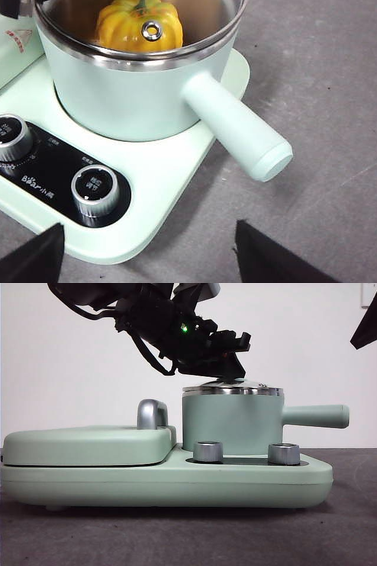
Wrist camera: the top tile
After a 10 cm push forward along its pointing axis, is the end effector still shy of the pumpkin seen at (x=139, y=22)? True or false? true
